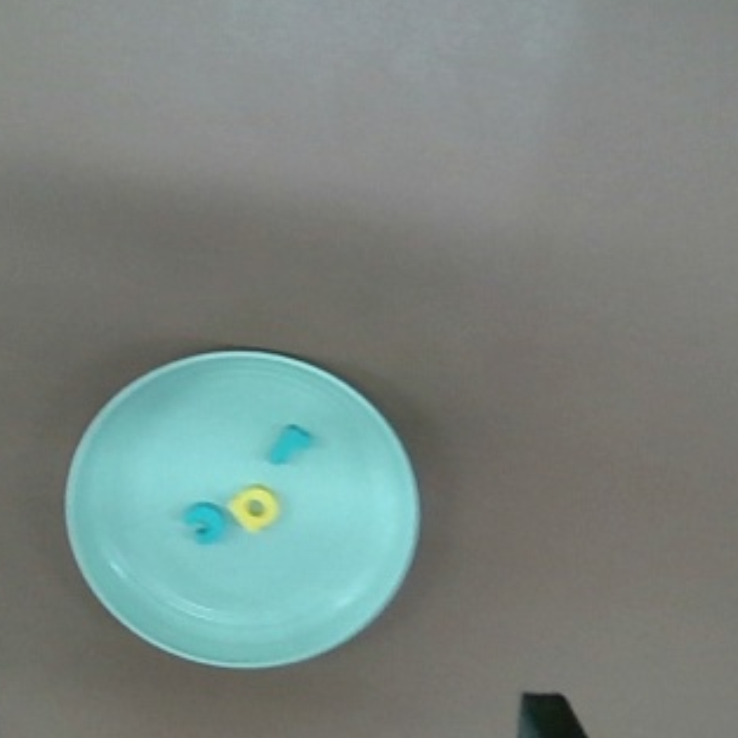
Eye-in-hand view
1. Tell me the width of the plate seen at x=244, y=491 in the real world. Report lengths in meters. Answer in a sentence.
The real-world width of the plate seen at x=244, y=491 is close to 0.199 m.
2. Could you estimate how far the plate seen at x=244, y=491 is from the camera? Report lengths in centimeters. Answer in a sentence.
From the viewpoint of this photo, the plate seen at x=244, y=491 is 53.5 cm away.
